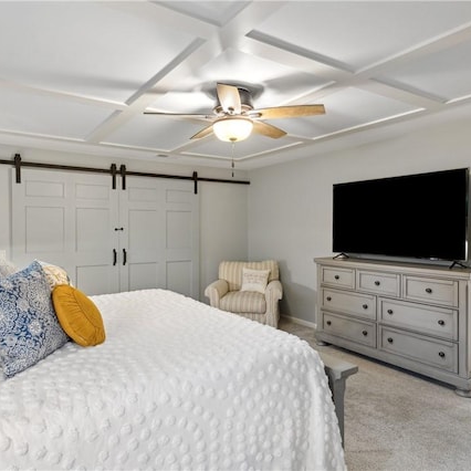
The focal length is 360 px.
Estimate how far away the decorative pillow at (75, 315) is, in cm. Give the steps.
Edge pixels: (65, 284), (91, 347)
Actual size ≈ 32.9 cm
Apparent size = √((91 - 65)² + (347 - 284)²) = 68 px
Distance from the camera = focal length × actual size / apparent size = 360 × 32.9 / 68 = 174.2 cm
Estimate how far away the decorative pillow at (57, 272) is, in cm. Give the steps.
Edge pixels: (37, 260), (72, 286)
Actual size ≈ 28.6 cm
Apparent size = √((72 - 37)² + (286 - 260)²) = 44 px
Distance from the camera = focal length × actual size / apparent size = 360 × 28.6 / 44 = 234.0 cm
